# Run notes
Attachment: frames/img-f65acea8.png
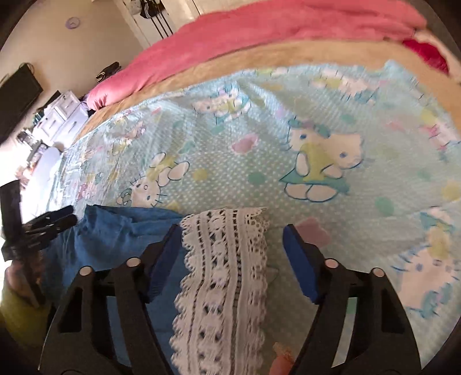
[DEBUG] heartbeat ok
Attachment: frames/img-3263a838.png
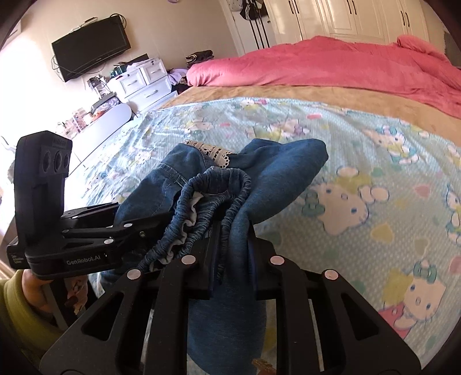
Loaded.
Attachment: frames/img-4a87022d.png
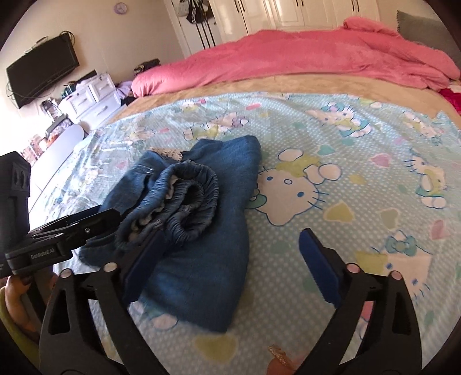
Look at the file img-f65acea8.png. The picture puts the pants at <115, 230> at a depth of 8 inches.
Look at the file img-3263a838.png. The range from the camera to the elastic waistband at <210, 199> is 5 inches.
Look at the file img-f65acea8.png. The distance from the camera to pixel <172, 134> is 11 inches.
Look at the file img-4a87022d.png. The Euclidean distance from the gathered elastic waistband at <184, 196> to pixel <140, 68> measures 95 inches.
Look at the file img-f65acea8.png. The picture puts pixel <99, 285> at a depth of 2 inches.
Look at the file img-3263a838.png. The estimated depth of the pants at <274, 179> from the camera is 5 inches.
